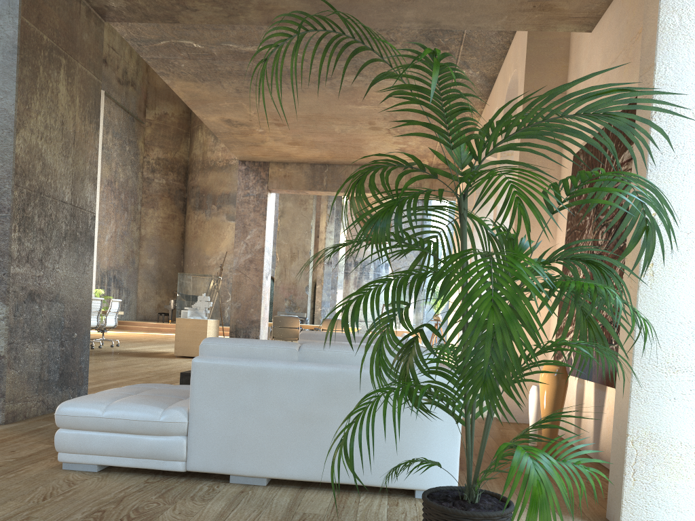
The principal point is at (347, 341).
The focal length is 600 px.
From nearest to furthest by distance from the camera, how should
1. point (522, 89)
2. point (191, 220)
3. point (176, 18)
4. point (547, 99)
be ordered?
point (547, 99) → point (176, 18) → point (522, 89) → point (191, 220)

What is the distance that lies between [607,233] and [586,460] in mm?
2365

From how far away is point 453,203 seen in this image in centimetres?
227

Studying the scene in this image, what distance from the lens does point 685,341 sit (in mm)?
2577

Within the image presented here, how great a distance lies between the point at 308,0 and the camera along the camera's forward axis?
14.9 feet

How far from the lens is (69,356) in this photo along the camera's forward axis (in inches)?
191

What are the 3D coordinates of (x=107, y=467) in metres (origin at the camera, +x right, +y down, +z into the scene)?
(-1.26, 0.67, 3.14)

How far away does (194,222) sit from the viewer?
26.0m

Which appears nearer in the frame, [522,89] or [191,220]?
[522,89]

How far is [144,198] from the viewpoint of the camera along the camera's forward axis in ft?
84.8

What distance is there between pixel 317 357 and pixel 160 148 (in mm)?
25797

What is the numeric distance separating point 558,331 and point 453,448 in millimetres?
2373

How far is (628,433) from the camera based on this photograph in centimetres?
261

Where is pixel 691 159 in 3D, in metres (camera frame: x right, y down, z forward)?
(1.47, -0.78, 2.55)

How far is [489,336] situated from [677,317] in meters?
1.54

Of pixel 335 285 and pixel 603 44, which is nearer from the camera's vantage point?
pixel 603 44

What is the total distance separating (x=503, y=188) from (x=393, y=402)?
2.22ft

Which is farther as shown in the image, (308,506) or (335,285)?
(335,285)

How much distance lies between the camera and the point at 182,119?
2670 cm

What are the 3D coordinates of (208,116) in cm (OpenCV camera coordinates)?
(-212, -344, 913)

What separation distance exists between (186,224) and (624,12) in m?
24.8

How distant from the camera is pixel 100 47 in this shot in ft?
16.5

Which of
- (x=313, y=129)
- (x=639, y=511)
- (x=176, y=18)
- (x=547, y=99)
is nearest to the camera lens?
(x=547, y=99)
